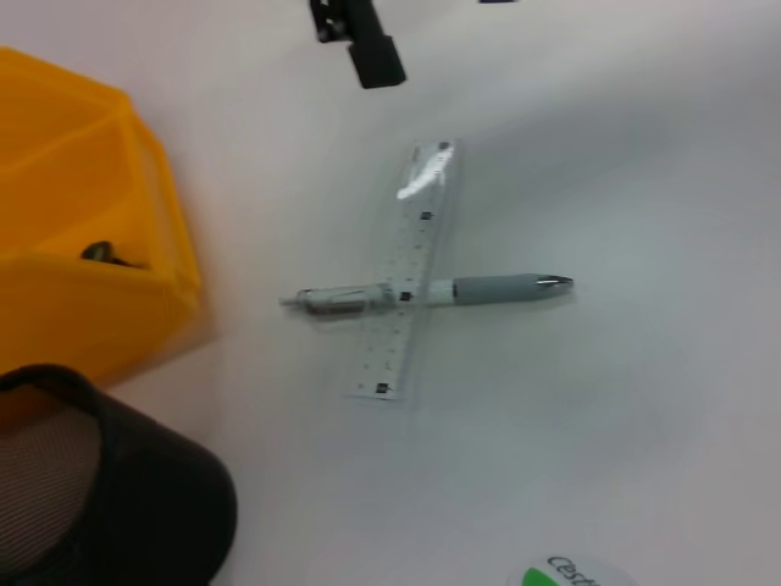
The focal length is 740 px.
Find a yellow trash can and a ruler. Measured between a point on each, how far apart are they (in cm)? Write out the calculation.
Yellow trash can: pixel (86, 176), depth ≈ 43.6 cm
Ruler: pixel (427, 192), depth ≈ 39.7 cm
Difference across the image ≈ 19.7 cm
Depth difference = 43.6 - 39.7 = 3.9 cm
Total distance = sqrt(difference across the image^2 + depth difference^2) = sqrt(19.7^2 + 3.9^2) = 20.1 cm
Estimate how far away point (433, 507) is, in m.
0.326
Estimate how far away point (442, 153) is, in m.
0.411
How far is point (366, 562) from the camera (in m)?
0.324
